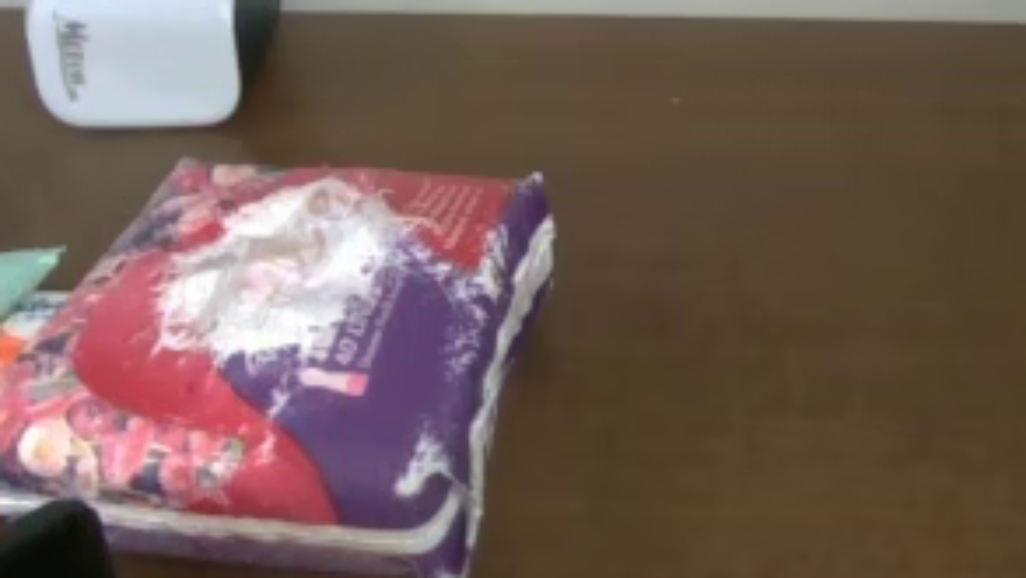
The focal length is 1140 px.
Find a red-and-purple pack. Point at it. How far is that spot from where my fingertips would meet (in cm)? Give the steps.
Where the fingertips would meet: at (670, 567), depth ≈ 9.5 cm
Red-and-purple pack: at (250, 387), depth ≈ 27.6 cm
Ahead = object depth - fingertip depth = 27.6 - 9.5 = 18.1 cm
Right of the fingertips ≈ -10.3 cm
Down from the fingertips ≈ 2.3 cm
Total distance = sqrt(ahead^2 + right^2 + down^2) = sqrt(18.1^2 + (-10.3)^2 + 2.3^2) = 21.0 cm
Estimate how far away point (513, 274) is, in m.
0.34
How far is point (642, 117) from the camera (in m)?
0.52
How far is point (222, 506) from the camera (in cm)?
27.1
